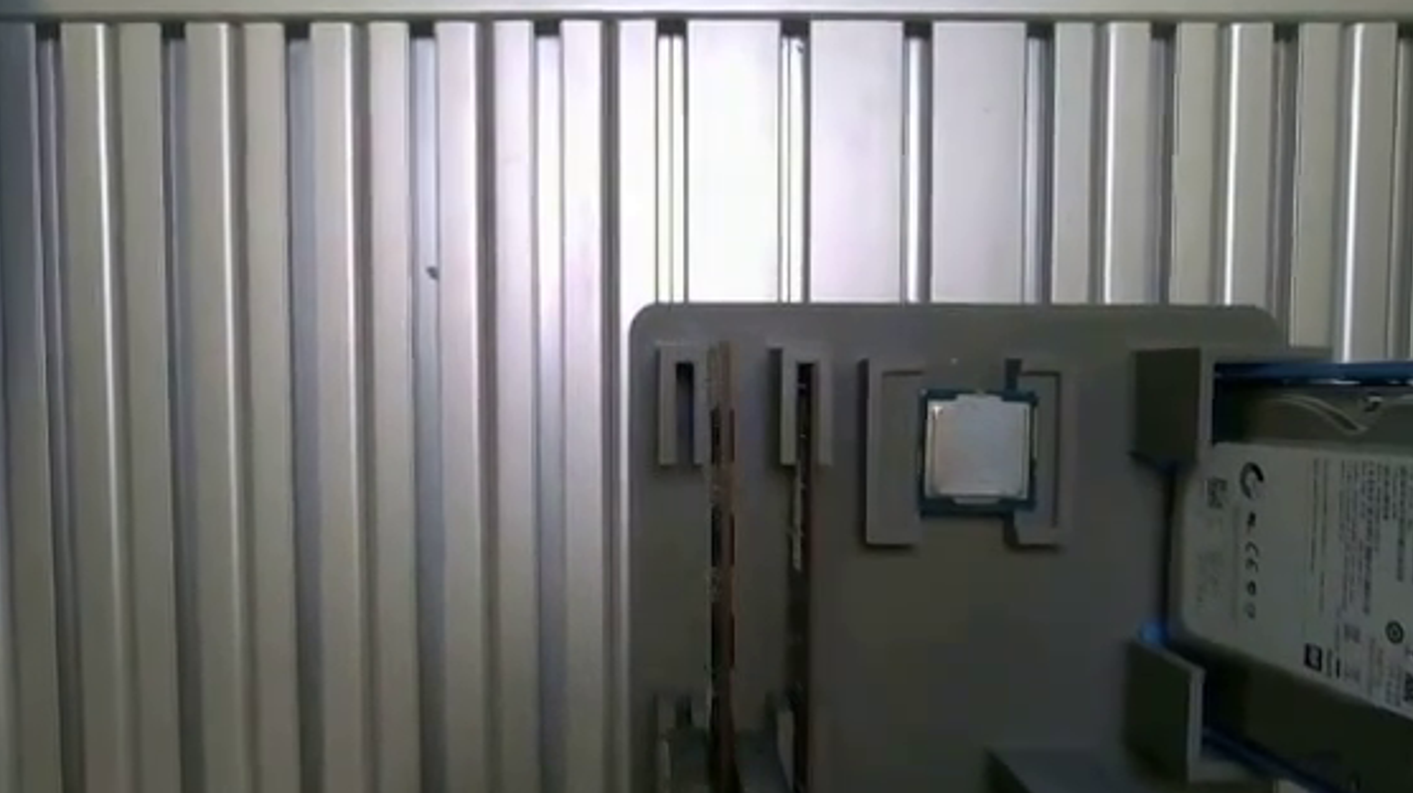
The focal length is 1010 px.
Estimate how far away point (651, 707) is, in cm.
32.3
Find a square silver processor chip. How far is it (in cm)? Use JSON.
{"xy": [979, 433], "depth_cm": 30.5}
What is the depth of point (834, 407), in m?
0.314
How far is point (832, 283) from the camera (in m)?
0.320
